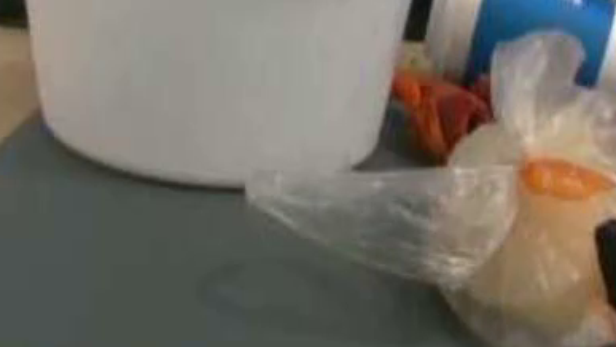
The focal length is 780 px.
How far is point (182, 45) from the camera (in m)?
0.339
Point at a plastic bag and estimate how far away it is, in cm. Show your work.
Position in the image: (495, 226)
Endpoints: (424, 279), (566, 36)
Span in pixels = √((566 − 424)² + (279 − 36)²) = 281 px
True span ≈ 9.7 cm
Distance = focal length × true span / span in pixels = 780 × 9.7 / 281 = 26.9 cm
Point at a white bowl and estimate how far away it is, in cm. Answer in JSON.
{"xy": [220, 31], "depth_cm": 33.4}
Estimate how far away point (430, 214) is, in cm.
25.1
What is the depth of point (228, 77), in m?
0.343
